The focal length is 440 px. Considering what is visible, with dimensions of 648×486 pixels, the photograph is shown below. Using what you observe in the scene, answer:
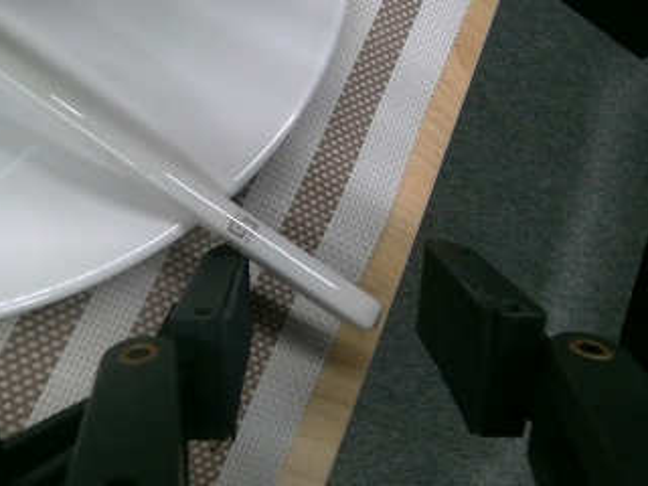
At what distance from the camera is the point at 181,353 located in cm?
6.5

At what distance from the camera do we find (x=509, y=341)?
0.07 metres

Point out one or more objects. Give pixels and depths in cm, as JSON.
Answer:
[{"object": "placemat", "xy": [316, 183], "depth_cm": 11.9}, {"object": "chopstick", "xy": [296, 256], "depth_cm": 8.2}]

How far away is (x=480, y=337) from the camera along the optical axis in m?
0.07

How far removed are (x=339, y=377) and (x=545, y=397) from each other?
0.06 meters

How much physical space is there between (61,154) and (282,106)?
0.162ft

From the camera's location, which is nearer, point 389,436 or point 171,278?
point 171,278

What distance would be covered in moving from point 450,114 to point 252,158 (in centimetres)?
7.2

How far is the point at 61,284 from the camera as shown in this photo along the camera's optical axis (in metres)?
0.08

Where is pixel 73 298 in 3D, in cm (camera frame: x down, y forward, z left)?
(1.3, 9.8, 5.8)

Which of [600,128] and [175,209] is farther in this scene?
[600,128]

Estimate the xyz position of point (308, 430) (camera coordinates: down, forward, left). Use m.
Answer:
(0.049, 0.115, 0.004)

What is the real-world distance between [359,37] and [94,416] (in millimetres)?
118

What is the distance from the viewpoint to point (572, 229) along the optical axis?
38.33 inches

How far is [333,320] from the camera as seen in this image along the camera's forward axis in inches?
4.70

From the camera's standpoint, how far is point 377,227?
4.90 inches

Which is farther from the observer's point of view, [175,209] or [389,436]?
[389,436]

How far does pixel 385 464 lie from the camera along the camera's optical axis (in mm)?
793
